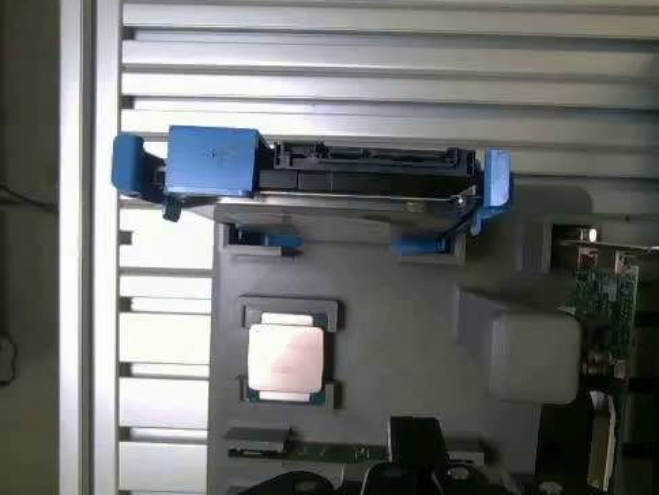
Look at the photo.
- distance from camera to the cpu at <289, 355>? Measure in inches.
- 11.7 inches
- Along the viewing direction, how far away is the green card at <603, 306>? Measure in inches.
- 9.5 inches
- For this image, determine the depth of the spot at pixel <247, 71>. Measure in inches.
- 12.8 inches
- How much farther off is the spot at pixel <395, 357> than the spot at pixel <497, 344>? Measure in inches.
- 5.3 inches
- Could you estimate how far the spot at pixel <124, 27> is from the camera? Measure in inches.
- 13.2 inches
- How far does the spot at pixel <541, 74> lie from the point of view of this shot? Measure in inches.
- 12.1 inches
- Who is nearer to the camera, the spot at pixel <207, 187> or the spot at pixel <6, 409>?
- the spot at pixel <207, 187>
